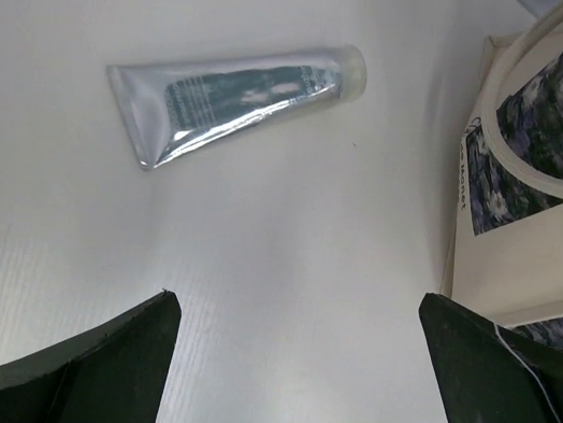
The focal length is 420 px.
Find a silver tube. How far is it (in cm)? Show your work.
Location: (178, 107)
Edges: (124, 120), (332, 48)
Size in pixels = √((332 − 124)² + (120 − 48)²) = 220 px
Actual size ≈ 17.6 cm
Depth = focal length × actual size / size in pixels = 420 × 17.6 / 220 = 33.6 cm
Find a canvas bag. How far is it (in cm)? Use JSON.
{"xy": [553, 242], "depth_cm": 33.5}
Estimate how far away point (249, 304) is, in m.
0.351
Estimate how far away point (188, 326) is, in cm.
32.6
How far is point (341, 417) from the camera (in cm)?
40.0
